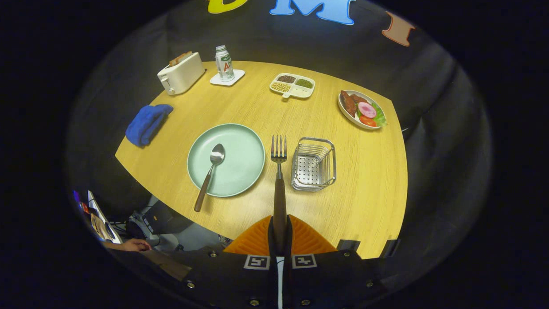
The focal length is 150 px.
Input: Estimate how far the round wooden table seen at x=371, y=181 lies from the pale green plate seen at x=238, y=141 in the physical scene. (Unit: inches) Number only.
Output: 14.9
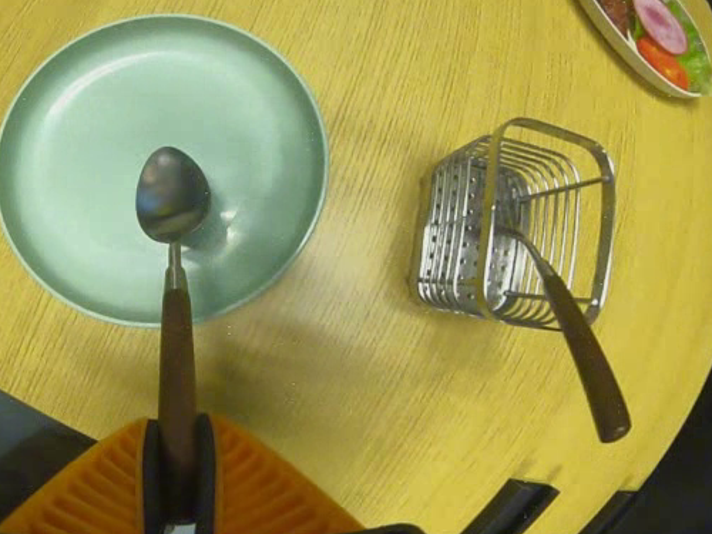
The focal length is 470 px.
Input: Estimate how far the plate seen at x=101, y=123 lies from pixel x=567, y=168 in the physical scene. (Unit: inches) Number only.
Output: 12.8
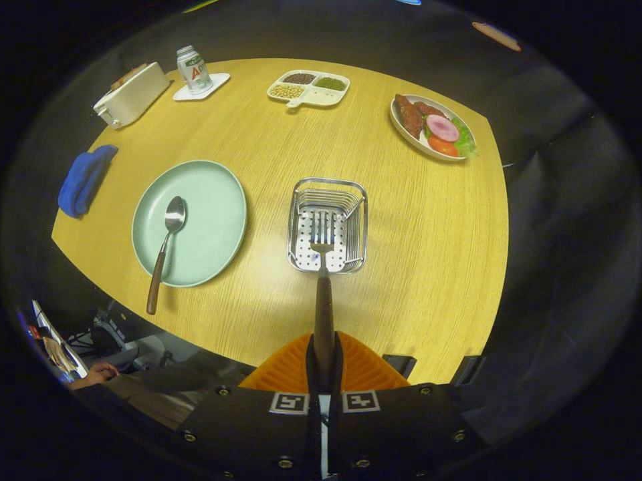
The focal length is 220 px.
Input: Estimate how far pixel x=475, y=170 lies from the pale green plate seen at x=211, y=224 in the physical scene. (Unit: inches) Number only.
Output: 19.4
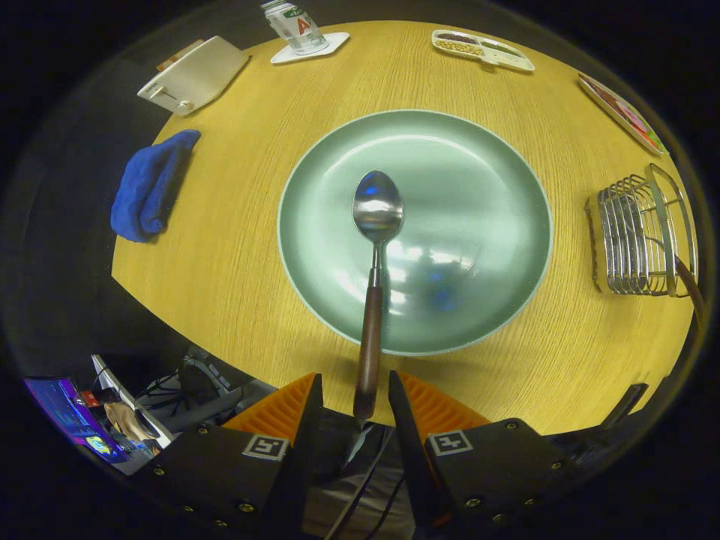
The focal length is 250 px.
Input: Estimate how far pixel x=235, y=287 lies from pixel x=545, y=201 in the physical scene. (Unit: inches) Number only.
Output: 11.4
